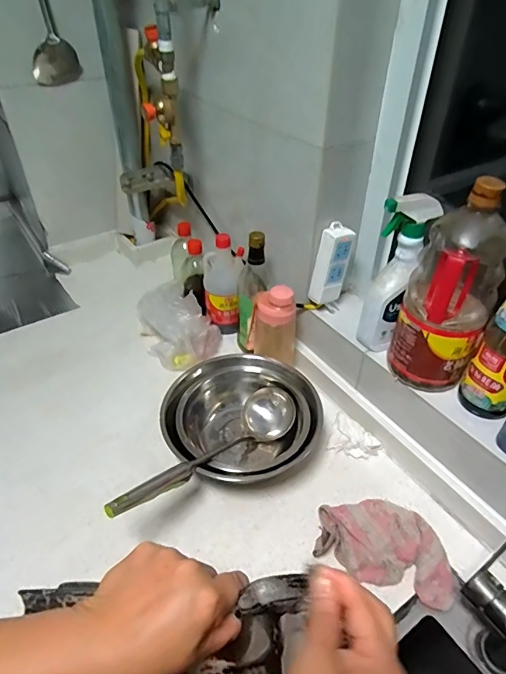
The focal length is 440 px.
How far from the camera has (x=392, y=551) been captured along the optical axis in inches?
22.76

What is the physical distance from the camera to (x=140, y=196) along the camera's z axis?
1.062 metres

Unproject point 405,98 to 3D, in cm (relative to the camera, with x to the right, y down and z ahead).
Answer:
(21.0, -32.8, 60.7)

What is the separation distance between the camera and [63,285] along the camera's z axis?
1092 millimetres

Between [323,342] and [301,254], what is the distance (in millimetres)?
166

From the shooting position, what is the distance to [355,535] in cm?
58.8

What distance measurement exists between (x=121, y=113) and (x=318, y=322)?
0.631 m

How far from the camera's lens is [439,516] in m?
0.637

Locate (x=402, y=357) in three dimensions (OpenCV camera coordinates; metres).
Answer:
(0.214, 0.029, 0.634)

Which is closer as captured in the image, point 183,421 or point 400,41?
point 400,41

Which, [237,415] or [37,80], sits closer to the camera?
[237,415]

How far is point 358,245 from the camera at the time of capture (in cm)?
77.3

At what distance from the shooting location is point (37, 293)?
1076 mm

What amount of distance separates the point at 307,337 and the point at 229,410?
19.9cm

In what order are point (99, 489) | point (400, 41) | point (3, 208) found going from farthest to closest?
point (3, 208) → point (99, 489) → point (400, 41)

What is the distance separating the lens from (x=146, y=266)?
1.133m

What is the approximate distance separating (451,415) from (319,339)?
26.9cm

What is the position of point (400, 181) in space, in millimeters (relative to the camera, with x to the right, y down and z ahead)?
(225, -237, 676)

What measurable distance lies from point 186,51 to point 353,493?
0.821 meters

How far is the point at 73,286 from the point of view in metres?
1.100

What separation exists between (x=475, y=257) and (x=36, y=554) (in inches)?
26.16

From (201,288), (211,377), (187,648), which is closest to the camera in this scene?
(187,648)

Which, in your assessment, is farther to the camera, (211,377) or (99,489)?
(211,377)
